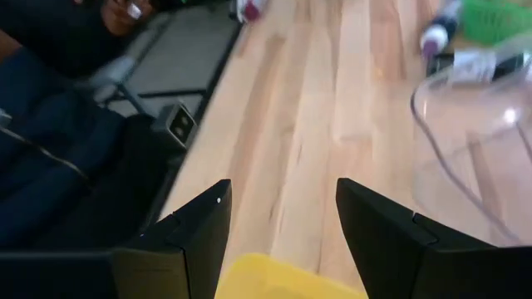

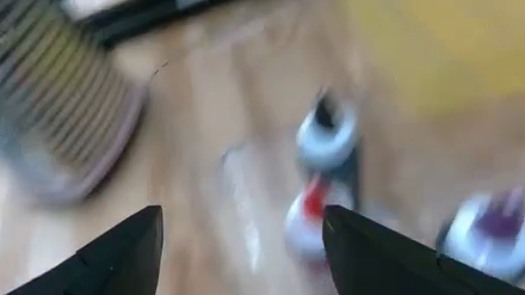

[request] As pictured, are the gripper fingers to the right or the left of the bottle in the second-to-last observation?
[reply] left
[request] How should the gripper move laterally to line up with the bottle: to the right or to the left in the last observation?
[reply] right
